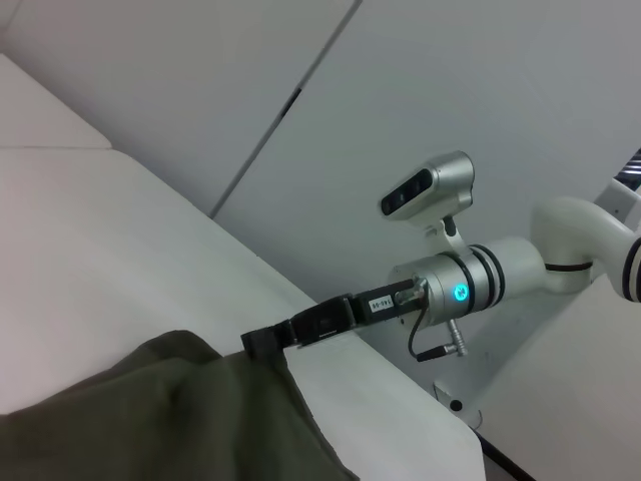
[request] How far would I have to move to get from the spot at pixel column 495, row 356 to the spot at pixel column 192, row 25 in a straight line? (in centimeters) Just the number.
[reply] 162.9
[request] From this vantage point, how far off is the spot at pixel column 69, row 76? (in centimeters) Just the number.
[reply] 86.3
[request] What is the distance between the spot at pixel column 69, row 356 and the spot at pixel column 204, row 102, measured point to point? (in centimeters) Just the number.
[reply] 50.9
